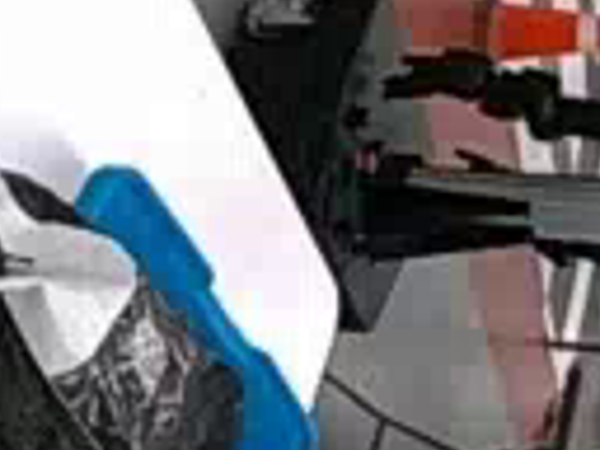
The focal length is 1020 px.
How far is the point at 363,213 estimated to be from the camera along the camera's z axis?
2.090 metres

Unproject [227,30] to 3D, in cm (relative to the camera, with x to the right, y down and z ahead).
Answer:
(-15.5, -41.6, 221.6)

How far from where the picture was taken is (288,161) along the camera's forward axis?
1923 millimetres

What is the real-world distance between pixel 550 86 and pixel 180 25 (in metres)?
1.402

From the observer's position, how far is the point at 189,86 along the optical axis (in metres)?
0.658

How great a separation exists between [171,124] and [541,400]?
5.693 m

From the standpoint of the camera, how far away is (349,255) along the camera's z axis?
2.058m

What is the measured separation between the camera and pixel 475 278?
177.23 inches

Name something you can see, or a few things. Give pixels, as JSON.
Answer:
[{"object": "black packet", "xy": [133, 410]}]

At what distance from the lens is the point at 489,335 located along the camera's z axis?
477.9cm

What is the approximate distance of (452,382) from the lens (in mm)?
4204

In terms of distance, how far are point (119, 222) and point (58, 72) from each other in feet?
0.322

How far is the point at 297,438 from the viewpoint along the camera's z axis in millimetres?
676

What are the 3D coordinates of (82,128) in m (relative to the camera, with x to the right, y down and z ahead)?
(-0.119, -0.052, 0.561)

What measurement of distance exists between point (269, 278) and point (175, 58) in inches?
8.16
